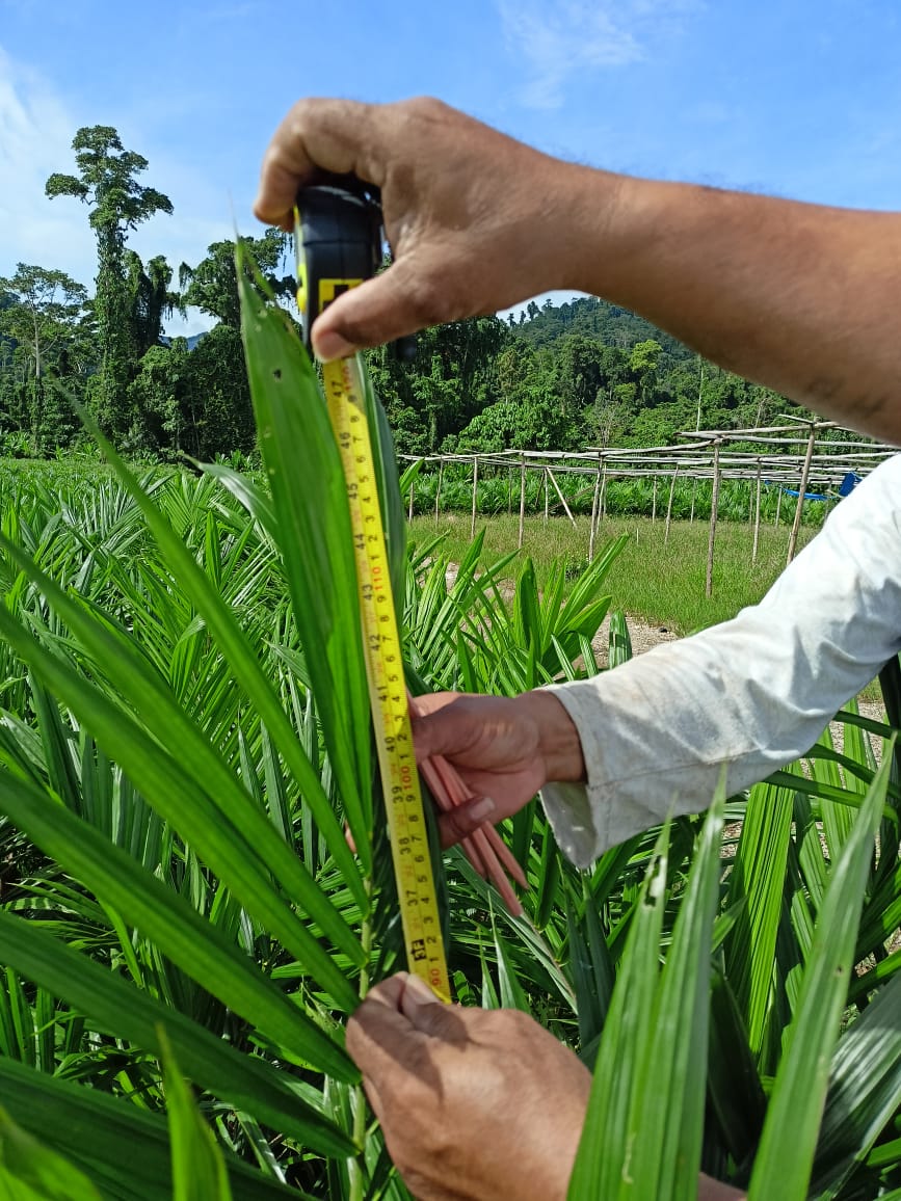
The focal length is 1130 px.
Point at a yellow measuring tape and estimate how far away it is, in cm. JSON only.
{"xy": [390, 676], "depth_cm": 60.2}
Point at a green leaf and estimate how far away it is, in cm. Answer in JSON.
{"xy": [314, 541], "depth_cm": 53.2}
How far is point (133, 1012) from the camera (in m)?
0.475
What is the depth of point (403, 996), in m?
0.558
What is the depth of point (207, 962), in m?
0.494
